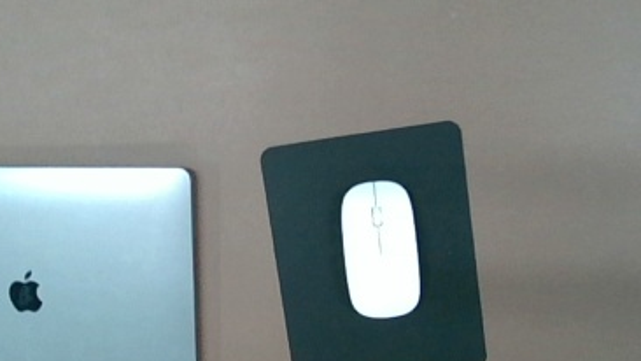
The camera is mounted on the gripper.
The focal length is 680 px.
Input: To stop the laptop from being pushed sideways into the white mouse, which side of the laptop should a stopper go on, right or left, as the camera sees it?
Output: right
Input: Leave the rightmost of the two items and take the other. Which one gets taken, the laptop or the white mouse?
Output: the laptop
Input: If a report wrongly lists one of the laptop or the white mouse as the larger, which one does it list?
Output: the white mouse
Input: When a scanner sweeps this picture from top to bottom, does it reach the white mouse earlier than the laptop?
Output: yes
